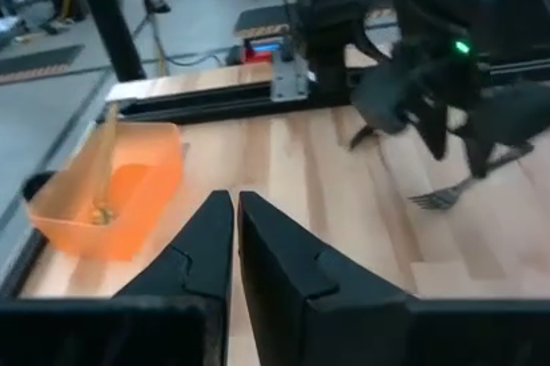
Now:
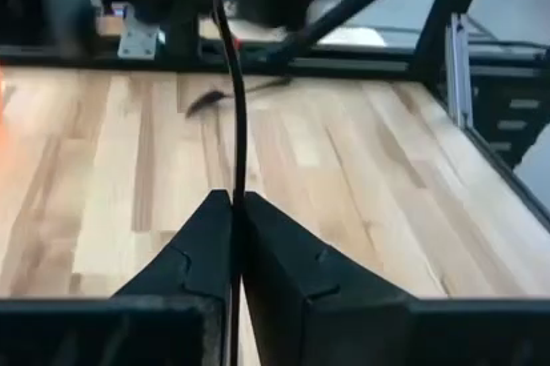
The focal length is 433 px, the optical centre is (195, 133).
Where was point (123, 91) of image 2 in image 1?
[283, 133]
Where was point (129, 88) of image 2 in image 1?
[289, 130]
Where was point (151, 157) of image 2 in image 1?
[320, 194]
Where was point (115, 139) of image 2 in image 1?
[283, 180]
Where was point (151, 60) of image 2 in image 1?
[304, 100]
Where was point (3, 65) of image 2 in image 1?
[178, 127]
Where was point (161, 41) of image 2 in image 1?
[311, 80]
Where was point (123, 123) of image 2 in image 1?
[288, 163]
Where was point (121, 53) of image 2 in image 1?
[275, 98]
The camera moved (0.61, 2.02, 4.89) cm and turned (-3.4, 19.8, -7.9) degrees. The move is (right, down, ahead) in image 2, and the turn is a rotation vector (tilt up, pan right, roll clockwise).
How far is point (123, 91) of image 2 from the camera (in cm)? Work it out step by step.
Same point in image 1: (283, 133)
Lens distortion: small
Without the rotation = (283, 133) rotated by (3.4, -19.8, 7.9) degrees = (133, 109)
Shift in y = 109 - 91 = 18 px
Pixels from centre = 109 - 133 = -24 px
Depth = (focal length · move down - pixels from centre · move ahead) / shift = (433 · 2.02 - (-24) · 4.89) / 18 = (874.66 - (-117.36)) / 18 = 992.02 / 18 = 55.1 cm
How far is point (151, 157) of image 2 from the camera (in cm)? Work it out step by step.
Same point in image 1: (320, 194)
Lens distortion: small
Without the rotation = (320, 194) rotated by (3.4, -19.8, 7.9) degrees = (160, 172)
Shift in y = 172 - 157 = 15 px
Pixels from centre = 172 - 133 = 39 px
Depth = (focal length · move down - pixels from centre · move ahead) / shift = (433 · 2.02 - 39 · 4.89) / 15 = (874.66 - 190.71) / 15 = 683.95 / 15 = 45.6 cm
